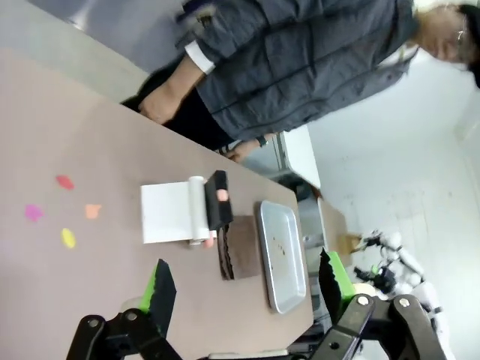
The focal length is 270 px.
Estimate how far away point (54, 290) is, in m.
0.27
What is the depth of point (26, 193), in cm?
26.9
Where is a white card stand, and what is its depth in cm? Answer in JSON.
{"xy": [174, 206], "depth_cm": 45.2}
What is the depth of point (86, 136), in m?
0.37
